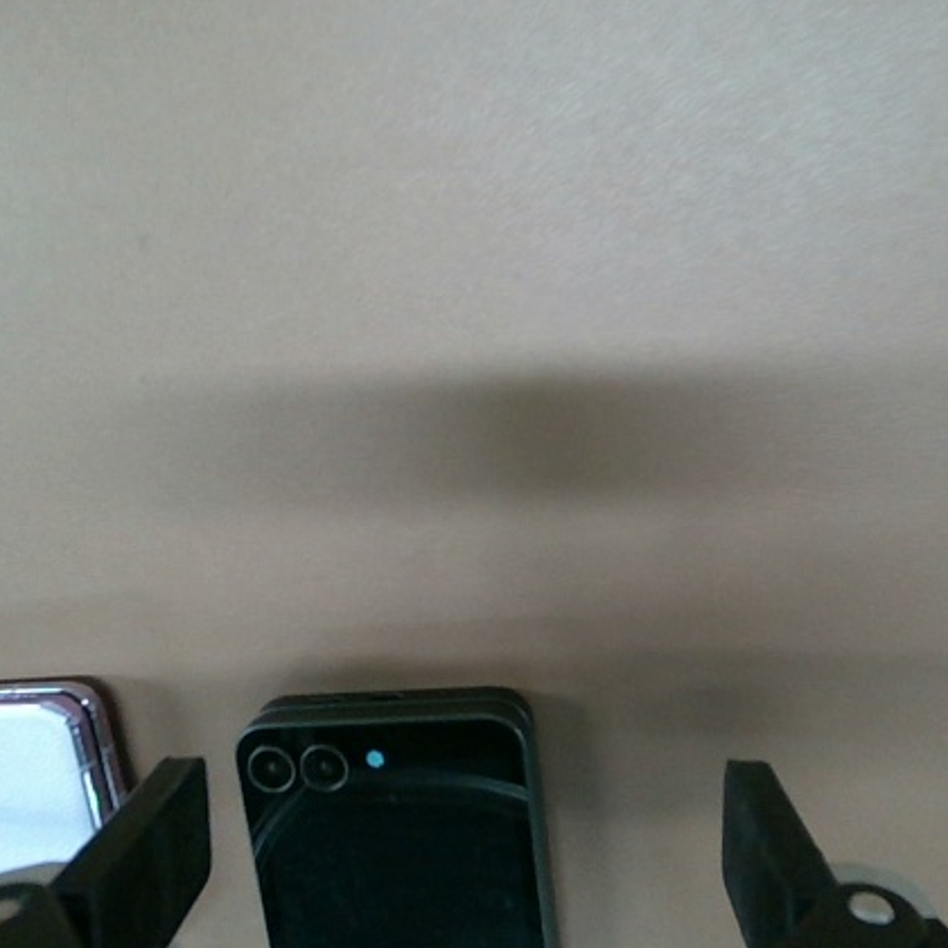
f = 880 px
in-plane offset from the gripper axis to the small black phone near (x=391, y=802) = Left by 2.1 cm / down by 2.5 cm.
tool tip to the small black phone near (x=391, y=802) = 5.1 cm.
